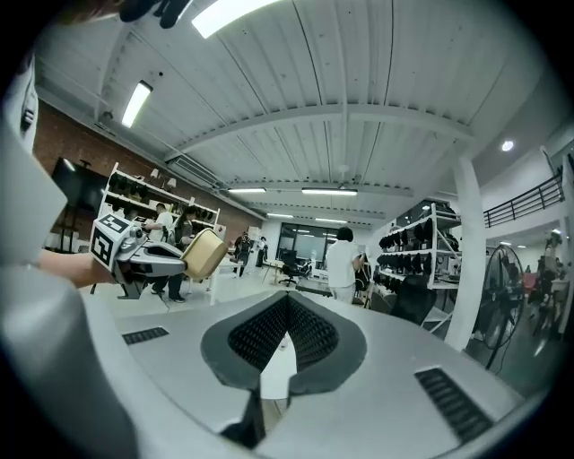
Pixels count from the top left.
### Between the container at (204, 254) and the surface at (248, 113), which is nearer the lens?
The container at (204, 254) is in front.

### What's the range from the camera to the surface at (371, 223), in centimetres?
I'd estimate 504.9 cm.

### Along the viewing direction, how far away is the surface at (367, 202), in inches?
I'd say 150.7 in.

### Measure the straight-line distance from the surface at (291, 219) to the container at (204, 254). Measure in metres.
They're about 5.358 m apart.

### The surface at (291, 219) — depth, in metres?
The camera is 5.580 m from the surface at (291, 219).

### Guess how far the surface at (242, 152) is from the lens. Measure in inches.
Roughly 104.7 in.

